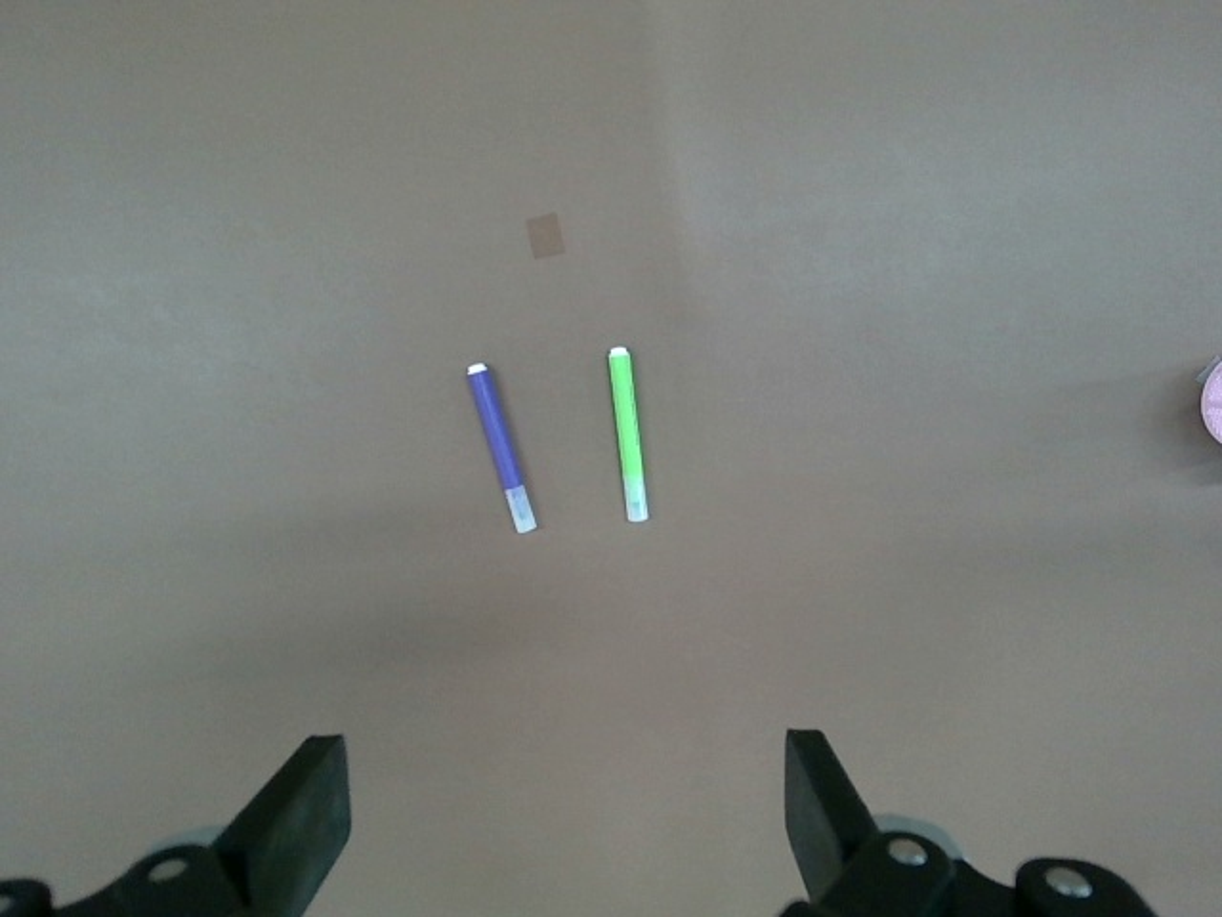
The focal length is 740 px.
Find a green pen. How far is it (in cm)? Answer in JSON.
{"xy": [617, 362], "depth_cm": 55.4}
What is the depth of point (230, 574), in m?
0.585
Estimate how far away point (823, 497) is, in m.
0.573
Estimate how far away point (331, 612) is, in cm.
58.9
